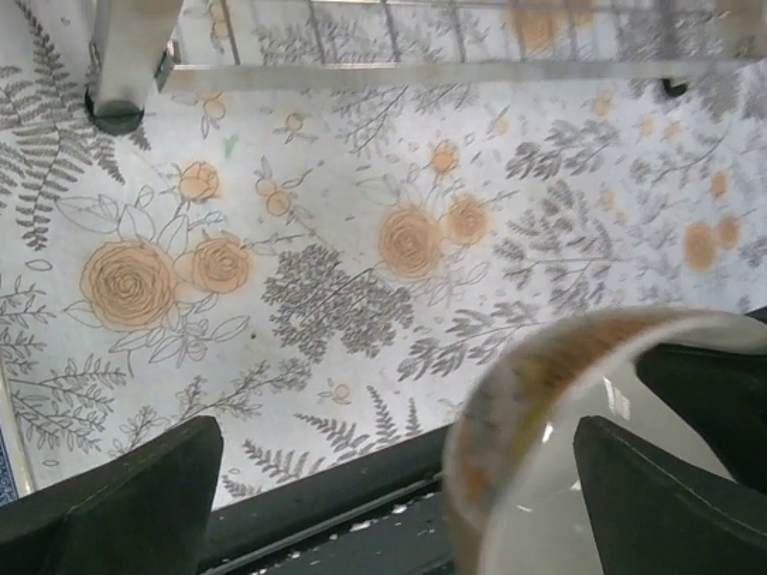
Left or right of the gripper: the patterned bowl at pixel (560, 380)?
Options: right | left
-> right
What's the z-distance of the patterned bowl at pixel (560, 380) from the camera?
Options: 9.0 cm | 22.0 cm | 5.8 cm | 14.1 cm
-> 14.1 cm
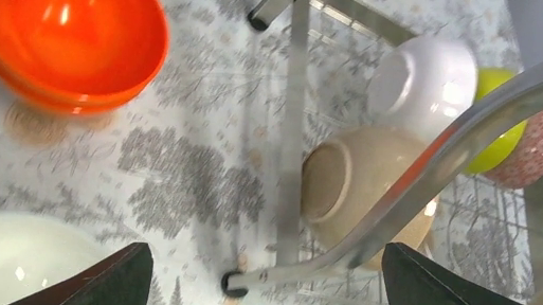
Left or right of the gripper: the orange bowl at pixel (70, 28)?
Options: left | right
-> left
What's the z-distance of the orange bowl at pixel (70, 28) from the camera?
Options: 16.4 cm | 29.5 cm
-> 29.5 cm
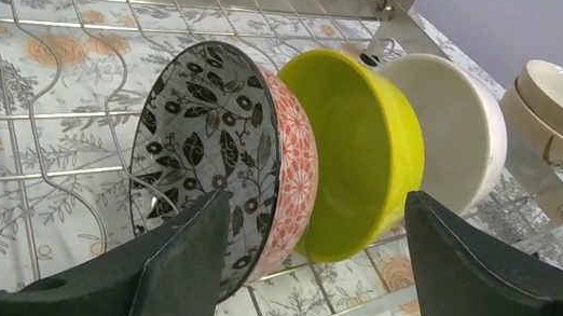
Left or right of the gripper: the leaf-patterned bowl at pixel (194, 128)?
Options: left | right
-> left
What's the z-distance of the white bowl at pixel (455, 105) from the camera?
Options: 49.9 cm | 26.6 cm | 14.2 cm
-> 26.6 cm
